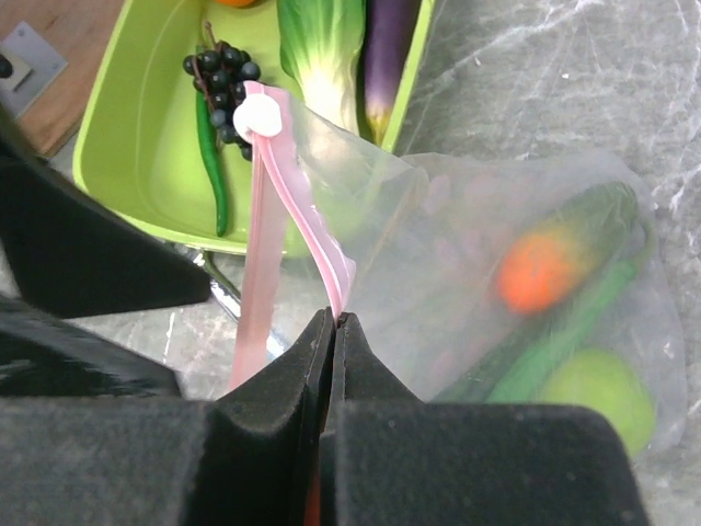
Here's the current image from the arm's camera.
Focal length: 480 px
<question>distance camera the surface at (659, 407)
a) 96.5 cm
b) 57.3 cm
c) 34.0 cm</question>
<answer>c</answer>
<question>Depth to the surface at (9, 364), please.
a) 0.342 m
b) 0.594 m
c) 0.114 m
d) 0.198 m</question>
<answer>c</answer>
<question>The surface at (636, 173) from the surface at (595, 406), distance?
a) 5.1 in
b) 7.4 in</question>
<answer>b</answer>
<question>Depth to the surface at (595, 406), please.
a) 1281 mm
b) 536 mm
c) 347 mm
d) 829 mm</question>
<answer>c</answer>
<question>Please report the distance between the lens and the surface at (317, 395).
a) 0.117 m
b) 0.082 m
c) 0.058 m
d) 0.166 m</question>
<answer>b</answer>
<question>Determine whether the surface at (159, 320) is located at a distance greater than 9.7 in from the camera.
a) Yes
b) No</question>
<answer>a</answer>
